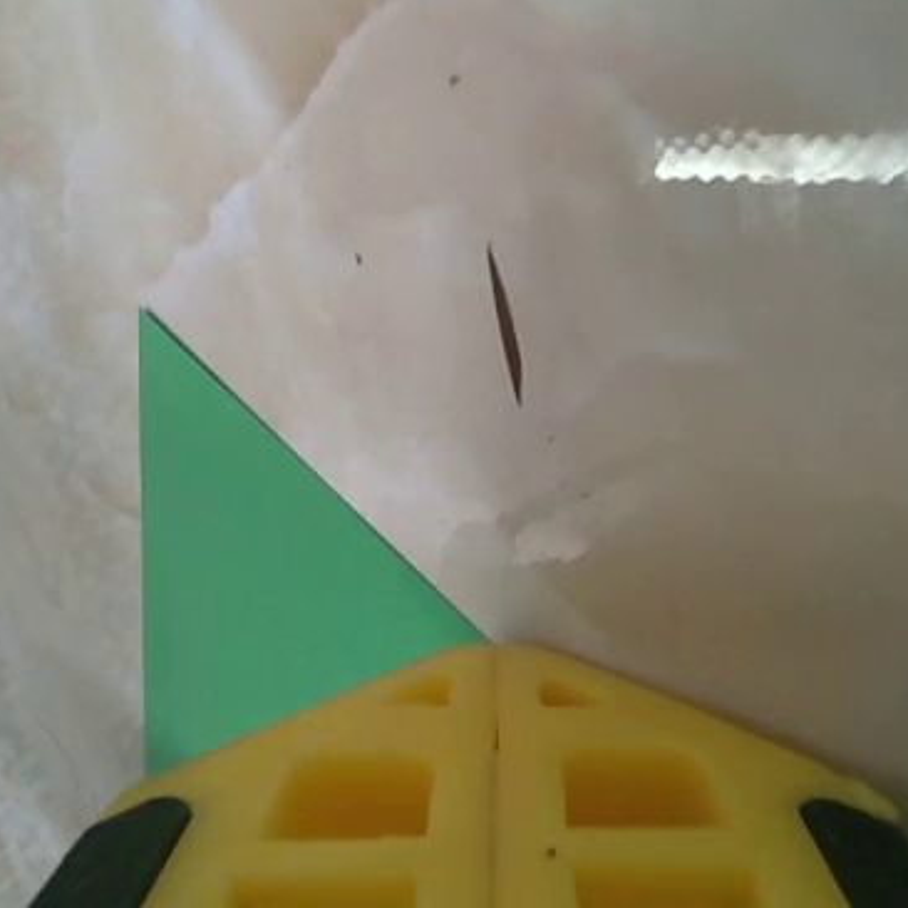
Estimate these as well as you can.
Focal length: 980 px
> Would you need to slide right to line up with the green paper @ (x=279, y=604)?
No
